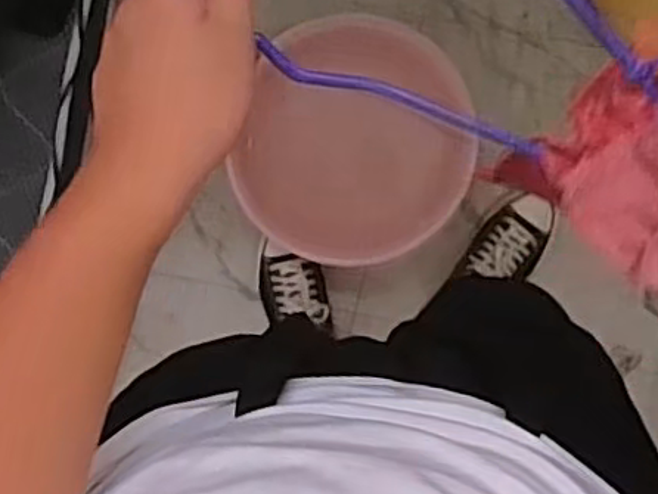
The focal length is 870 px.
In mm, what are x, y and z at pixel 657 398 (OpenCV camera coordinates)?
(509, 237, 1440)

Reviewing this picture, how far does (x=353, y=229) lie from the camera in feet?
4.513

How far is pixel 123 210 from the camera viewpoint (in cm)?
37.9

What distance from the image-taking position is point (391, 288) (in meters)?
1.397

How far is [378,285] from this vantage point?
4.582 ft

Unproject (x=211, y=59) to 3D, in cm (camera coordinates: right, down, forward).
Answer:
(-5.5, -8.8, 40.0)

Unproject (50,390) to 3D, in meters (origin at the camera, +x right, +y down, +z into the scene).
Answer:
(-0.119, 0.062, 0.362)

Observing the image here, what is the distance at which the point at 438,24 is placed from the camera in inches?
54.69

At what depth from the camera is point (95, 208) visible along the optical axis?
37.9cm

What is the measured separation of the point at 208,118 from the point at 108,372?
126 mm

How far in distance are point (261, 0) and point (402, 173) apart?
0.362 m

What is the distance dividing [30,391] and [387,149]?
3.376 feet

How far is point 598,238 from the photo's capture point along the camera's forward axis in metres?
0.432

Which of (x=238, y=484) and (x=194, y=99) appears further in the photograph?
(x=194, y=99)

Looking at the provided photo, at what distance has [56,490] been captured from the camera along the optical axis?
1.212ft

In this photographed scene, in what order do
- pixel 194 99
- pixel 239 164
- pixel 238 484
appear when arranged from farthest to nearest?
pixel 239 164
pixel 194 99
pixel 238 484

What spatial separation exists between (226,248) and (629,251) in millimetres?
1021

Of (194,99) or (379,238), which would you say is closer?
(194,99)

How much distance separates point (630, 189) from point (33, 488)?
0.986 feet

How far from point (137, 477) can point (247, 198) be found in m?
0.972

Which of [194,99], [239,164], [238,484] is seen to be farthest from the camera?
[239,164]

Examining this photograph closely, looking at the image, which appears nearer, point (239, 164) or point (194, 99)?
point (194, 99)

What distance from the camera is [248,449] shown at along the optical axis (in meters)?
0.386
